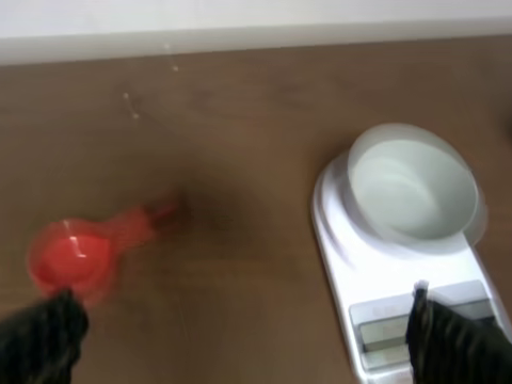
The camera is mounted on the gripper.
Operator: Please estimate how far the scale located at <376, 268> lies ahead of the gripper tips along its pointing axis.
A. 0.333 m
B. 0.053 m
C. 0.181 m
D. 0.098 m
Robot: C
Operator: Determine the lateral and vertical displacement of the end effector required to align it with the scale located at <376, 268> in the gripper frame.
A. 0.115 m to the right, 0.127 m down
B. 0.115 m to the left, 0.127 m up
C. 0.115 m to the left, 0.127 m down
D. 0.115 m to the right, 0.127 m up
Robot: A
